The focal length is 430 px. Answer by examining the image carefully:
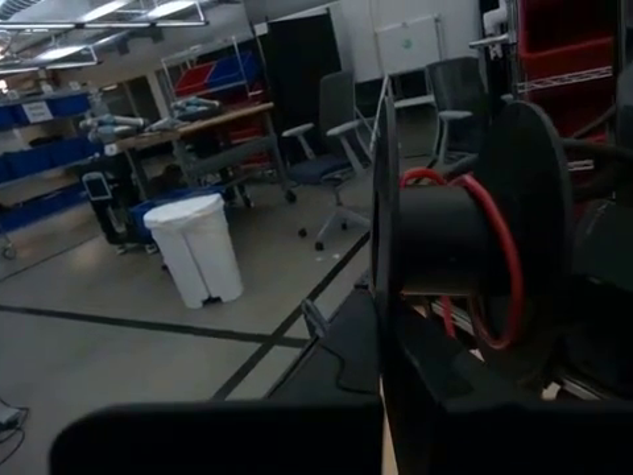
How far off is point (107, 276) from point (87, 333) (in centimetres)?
97.7

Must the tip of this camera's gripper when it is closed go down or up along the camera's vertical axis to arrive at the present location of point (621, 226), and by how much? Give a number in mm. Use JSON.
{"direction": "up", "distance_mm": 24}

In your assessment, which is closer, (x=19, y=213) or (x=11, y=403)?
(x=11, y=403)

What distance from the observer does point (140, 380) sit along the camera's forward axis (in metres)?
2.100

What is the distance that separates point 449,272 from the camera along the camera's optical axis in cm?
11.4

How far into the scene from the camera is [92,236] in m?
4.890

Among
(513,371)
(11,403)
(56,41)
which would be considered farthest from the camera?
(56,41)

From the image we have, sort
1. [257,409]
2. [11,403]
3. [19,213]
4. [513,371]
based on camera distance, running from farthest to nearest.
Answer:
1. [19,213]
2. [11,403]
3. [513,371]
4. [257,409]

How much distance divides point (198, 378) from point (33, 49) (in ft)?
18.114

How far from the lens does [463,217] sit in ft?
0.374

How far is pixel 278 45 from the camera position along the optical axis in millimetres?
4105

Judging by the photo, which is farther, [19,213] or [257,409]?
[19,213]

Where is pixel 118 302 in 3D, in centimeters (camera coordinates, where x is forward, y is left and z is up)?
(305.0, 137.5, -45.6)

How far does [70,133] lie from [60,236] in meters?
1.237

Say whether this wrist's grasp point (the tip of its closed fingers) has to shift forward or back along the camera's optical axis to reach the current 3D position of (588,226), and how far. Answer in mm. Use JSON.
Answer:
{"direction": "forward", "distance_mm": 53}

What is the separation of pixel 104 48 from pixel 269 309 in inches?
196.26

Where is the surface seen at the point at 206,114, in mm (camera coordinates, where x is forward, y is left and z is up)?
(3988, 1000, 1130)

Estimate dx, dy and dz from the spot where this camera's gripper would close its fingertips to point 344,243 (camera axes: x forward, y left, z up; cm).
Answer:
(296.2, -19.3, -2.3)

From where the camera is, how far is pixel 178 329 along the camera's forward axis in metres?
2.489

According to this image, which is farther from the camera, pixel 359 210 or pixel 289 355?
pixel 359 210

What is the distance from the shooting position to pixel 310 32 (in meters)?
4.140

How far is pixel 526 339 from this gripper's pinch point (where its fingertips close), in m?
0.038

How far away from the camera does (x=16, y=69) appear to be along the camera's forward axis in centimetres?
540.4

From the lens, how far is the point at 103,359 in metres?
2.377

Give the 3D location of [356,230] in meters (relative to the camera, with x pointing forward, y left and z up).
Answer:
(3.264, -0.314, 0.055)

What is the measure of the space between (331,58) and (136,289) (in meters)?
2.739

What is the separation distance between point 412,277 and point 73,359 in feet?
9.201
